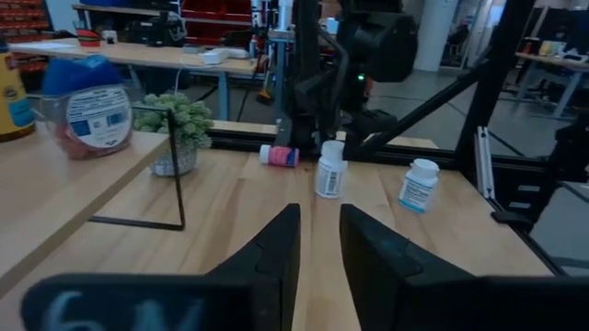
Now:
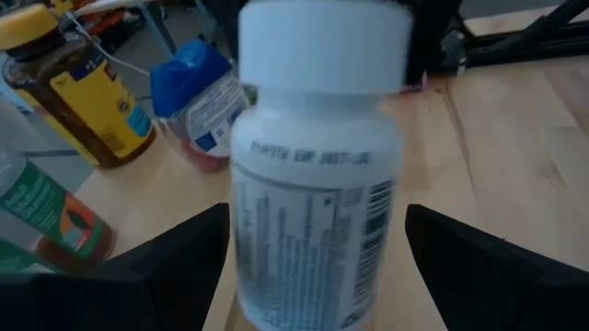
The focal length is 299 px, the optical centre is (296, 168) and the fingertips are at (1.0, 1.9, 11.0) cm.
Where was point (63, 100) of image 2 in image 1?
out of view
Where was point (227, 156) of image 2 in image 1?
[102, 149]
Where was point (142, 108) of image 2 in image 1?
[29, 103]
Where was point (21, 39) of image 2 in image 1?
out of view
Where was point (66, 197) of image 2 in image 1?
out of view
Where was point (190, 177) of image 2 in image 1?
[55, 161]
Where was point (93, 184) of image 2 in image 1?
out of view
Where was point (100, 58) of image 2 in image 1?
[6, 49]
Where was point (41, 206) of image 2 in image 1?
out of view
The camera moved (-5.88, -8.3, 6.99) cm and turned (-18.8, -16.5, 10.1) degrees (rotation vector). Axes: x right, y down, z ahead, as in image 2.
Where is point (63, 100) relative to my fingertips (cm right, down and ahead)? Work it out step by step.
In image 1: out of view, so can't triangulate
Depth ~ 23.5 cm
Right of the camera ~ -18.5 cm
Down from the camera ~ -5.4 cm
Offset = (right, down, depth) - fingertips = (-18.5, -5.4, 23.5) - (1.0, 1.9, 11.0) = (-19.5, -7.3, 12.5) cm
Between the fingers? no
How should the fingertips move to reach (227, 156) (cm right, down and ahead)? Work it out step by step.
In image 1: (102, 149)
Lens distortion: small
Corrected for the turn = (102, 149) rotated by (18.8, 16.5, -10.1) degrees = (192, 80)
Shift in y = 80 - 156 = -76 px
Pixels from centre = 80 - 168 = -88 px
Depth = (focal length * move down - pixels from centre * move ahead) / shift = (299 * (-8.3) - (-88) * 6.99) / (-76) = (-2481.7 - (-615.12)) / (-76) = -1866.58 / (-76) = 24.6 cm
Right of the camera = (x - centre x) * depth / focal length = (227 - 296) * 24.6 / 299 = -5.7 cm
Down from the camera = (y - centre y) * depth / focal length = (156 - 168) * 24.6 / 299 = -1.0 cm
Offset = (right, down, depth) - fingertips = (-5.7, -1.0, 24.6) - (1.0, 1.9, 11.0) = (-6.7, -2.9, 13.6) cm
Between the fingers? no
